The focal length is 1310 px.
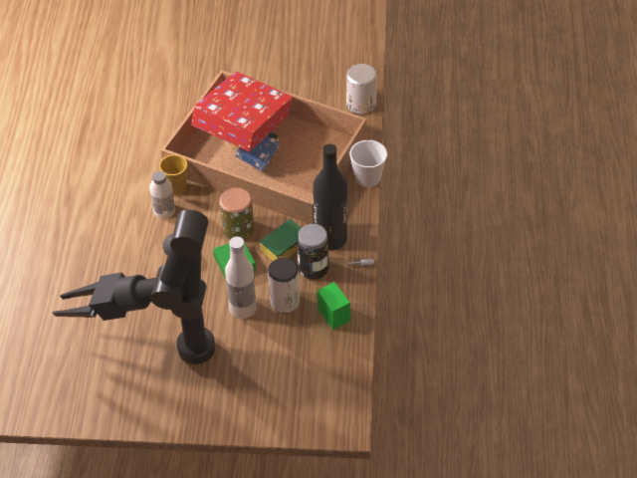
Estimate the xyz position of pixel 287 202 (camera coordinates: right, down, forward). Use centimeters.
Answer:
(-7.3, -8.4, 303.2)

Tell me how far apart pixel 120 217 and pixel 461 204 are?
4.600 feet

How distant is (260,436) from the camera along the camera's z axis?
106.25 inches

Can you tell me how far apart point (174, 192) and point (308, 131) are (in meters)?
0.375

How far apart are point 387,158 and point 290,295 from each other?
1.497 metres

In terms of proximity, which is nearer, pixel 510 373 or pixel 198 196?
pixel 198 196

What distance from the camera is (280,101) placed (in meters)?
3.150

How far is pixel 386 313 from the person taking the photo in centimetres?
387.4

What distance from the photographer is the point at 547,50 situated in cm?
457.4

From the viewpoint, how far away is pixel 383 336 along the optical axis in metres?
3.823

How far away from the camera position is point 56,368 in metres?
2.810

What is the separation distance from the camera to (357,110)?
3.261 m

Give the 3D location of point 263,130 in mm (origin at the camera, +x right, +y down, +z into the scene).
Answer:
(-130, -255, 3086)

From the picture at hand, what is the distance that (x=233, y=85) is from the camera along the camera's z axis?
10.377 ft

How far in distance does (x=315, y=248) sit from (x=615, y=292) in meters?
1.385

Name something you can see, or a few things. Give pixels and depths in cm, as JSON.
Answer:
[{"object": "cup", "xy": [367, 162], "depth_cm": 314.5}, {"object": "bottle", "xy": [240, 281], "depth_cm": 278.1}]

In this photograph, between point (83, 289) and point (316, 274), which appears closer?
point (83, 289)

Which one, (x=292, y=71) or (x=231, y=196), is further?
(x=292, y=71)
